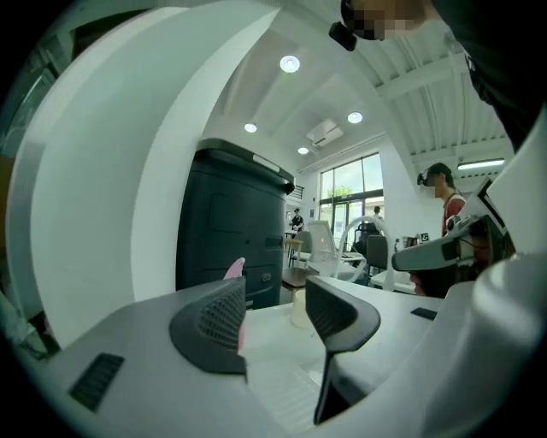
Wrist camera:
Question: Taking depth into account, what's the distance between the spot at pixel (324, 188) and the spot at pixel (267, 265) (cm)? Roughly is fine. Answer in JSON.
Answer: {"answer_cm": 648}

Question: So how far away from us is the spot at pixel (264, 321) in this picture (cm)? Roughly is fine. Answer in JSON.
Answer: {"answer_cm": 31}

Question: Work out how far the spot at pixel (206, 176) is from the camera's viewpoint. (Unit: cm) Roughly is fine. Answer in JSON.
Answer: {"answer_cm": 40}

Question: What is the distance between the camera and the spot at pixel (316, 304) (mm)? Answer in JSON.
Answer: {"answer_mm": 88}

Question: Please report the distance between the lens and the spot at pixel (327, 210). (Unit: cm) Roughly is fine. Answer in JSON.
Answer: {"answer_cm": 598}

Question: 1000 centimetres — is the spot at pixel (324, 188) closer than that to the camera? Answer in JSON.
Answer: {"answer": true}

